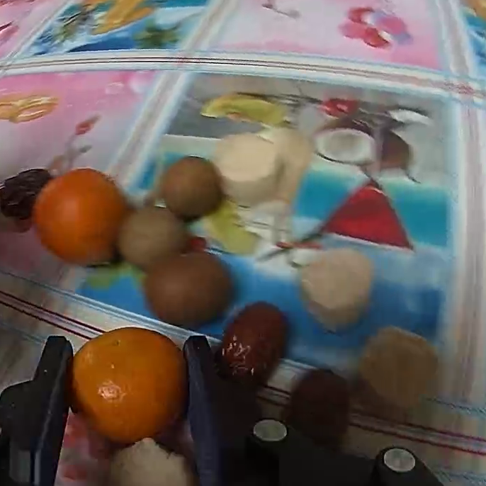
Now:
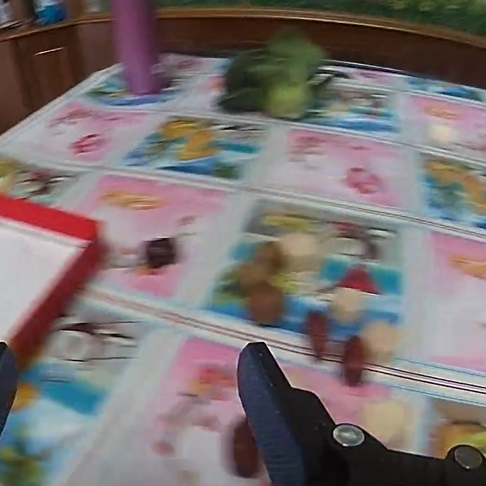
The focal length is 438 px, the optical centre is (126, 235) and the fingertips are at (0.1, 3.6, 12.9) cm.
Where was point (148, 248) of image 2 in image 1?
[15, 186]
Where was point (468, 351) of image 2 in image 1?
out of view
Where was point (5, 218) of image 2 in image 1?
out of view
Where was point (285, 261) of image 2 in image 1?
[221, 184]
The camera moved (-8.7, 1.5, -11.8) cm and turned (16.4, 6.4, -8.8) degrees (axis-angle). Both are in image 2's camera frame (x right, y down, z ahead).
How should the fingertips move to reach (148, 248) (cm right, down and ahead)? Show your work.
In image 1: (15, 186)
Lens distortion: small
Corrected for the turn = (15, 186) rotated by (-16.4, -6.4, 8.8) degrees = (-40, 291)
Parallax in x = -40 - 148 = -188 px
Pixels from centre = -40 - 126 = -166 px
Depth = (focal length * move right - pixels from centre * move ahead) / parallax = (438 * (-8.7) - (-166) * (-11.8)) / (-188) = (-3810.6 - 1958.8) / (-188) = -5769.4 / (-188) = 30.7 cm
Right of the camera = (x - centre x) * depth / focal length = (148 - 126) * 30.7 / 438 = 1.5 cm
Down from the camera = (y - centre y) * depth / focal length = (248 - 235) * 30.7 / 438 = 0.9 cm
From the fingertips = (right, down, depth) - fingertips = (1.5, 0.9, 30.7) - (0.1, 3.6, 12.9) = (1.4, -2.7, 17.8) cm
Between the fingers? no
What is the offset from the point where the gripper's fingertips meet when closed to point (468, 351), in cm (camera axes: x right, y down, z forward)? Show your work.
In image 1: out of view, so can't triangulate
Depth ≈ 19.2 cm
Right of the camera ≈ 20.1 cm
Down from the camera ≈ 6.8 cm
From the fingertips = (right, down, depth) - fingertips = (20.1, 6.8, 19.2) - (0.1, 3.6, 12.9) = (20.0, 3.2, 6.3) cm
Between the fingers? no
